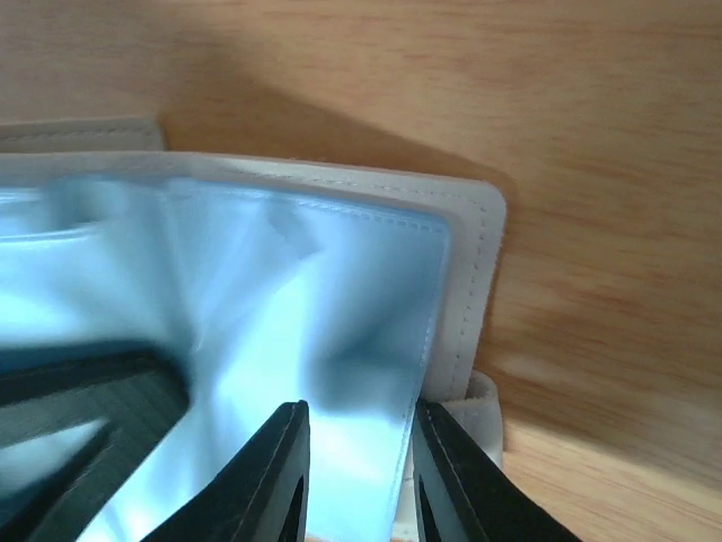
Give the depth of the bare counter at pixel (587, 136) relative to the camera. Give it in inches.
2.6

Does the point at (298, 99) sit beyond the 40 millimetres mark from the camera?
Yes

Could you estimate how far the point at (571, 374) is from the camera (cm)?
8.4

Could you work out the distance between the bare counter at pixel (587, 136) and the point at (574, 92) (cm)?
0.7

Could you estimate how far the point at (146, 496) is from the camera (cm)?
12.8

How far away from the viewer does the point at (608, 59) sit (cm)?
6.2

